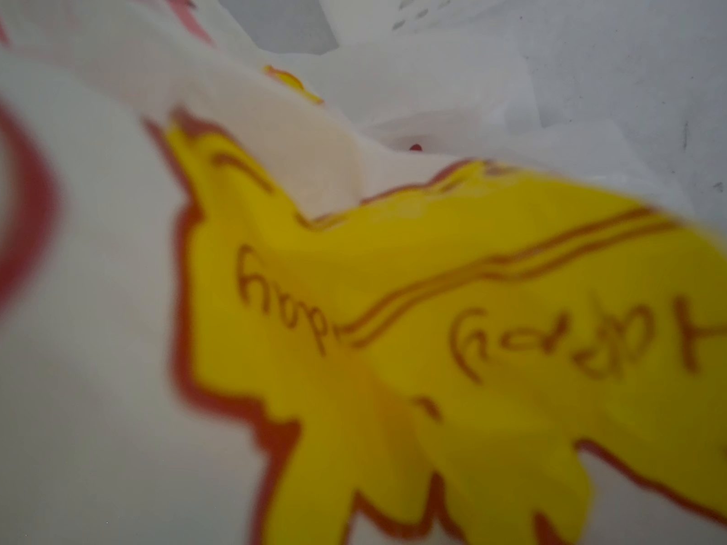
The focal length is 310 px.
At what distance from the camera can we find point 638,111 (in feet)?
0.56

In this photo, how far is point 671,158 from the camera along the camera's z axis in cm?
17.0

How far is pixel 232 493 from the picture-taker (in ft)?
0.18

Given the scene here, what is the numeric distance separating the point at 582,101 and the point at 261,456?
21.1 cm

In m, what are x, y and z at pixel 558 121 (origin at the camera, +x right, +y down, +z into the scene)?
(0.101, -0.074, 0.171)

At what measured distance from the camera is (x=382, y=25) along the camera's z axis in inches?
6.71

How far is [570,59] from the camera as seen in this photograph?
0.17 meters

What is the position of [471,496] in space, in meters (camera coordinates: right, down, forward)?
(0.020, 0.039, 0.059)

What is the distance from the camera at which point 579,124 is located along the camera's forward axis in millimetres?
171

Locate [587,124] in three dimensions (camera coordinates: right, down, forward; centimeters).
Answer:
(11.5, -7.2, 17.1)

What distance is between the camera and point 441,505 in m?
0.07

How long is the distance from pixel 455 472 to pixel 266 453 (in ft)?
0.12

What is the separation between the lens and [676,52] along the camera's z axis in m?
0.17

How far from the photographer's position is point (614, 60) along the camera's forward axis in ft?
0.57

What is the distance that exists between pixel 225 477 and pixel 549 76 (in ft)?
0.71

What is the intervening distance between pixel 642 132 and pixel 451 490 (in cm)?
19.4
